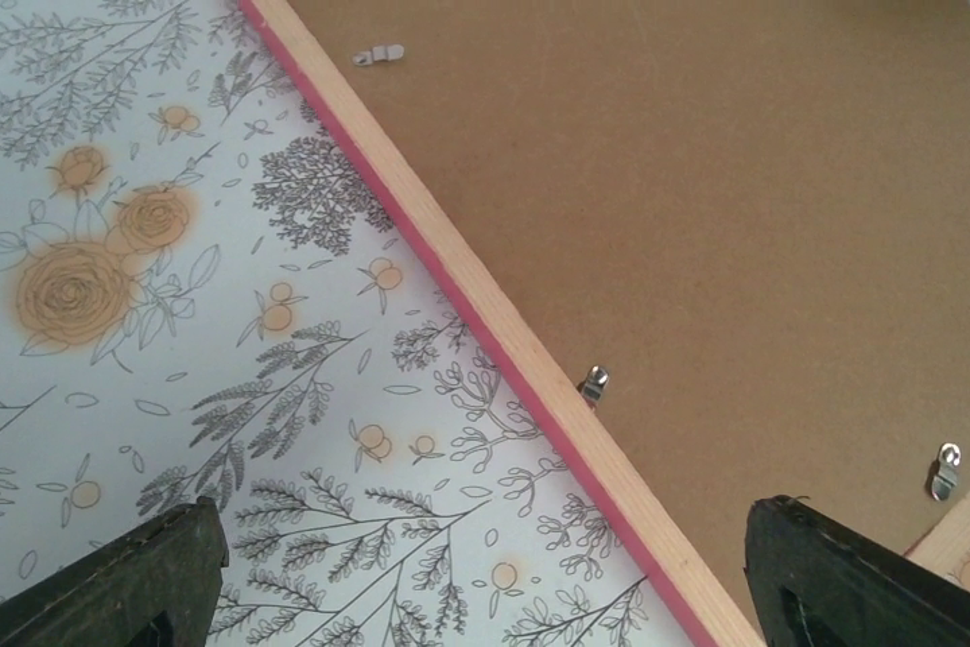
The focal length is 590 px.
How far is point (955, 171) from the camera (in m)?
0.291
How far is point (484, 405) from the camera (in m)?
0.231
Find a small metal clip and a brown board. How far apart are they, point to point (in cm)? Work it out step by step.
Small metal clip: pixel (942, 484), depth ≈ 23.5 cm
Brown board: pixel (728, 175), depth ≈ 26.9 cm
Offset across the image ≈ 15.2 cm
Depth offset = 26.9 - 23.5 = 3.4 cm
Total distance = √(offset across the image² + depth offset²) = √(15.2² + 3.4²) = 15.6 cm
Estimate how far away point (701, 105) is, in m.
0.281
